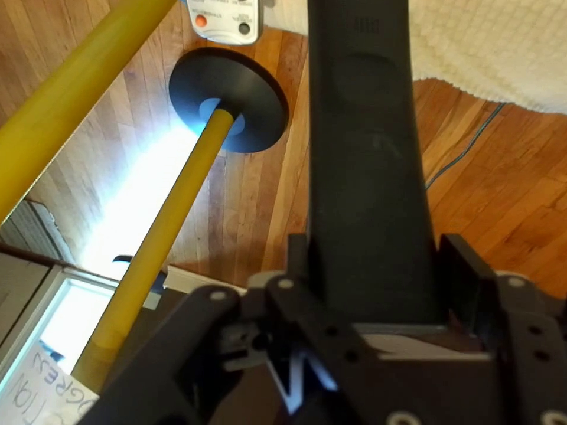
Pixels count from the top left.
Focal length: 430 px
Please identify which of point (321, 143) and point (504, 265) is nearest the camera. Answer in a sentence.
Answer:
Point (321, 143) and point (504, 265) differ in depth, and the closer of them is point (321, 143).
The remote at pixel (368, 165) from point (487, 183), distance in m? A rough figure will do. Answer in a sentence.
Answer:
Measured in 3D, the distance from the remote at pixel (368, 165) to point (487, 183) is 1.2 meters.
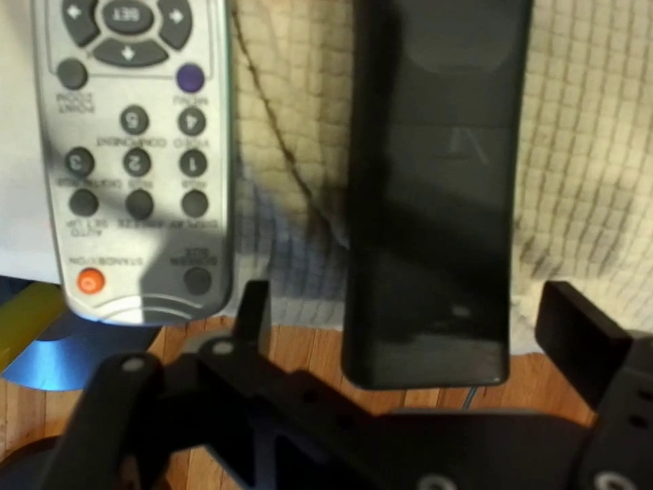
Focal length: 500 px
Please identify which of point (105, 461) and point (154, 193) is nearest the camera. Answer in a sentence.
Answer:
Point (105, 461) and point (154, 193) differ in depth, and the closer of them is point (105, 461).
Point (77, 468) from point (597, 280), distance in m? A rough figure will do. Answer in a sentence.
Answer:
Measured in 3D, the distance from point (77, 468) to point (597, 280) is 0.2 meters.
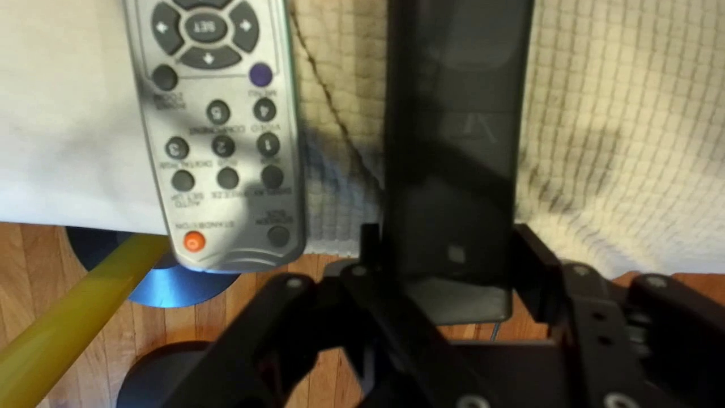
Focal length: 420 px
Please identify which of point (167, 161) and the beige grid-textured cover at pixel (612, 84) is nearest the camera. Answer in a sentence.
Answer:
Point (167, 161) and the beige grid-textured cover at pixel (612, 84) differ in depth, and the closer of them is point (167, 161).
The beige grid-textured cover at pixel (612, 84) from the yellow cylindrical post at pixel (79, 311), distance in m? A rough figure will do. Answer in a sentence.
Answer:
Measured in 3D, the distance from the beige grid-textured cover at pixel (612, 84) to the yellow cylindrical post at pixel (79, 311) is 0.6 meters.
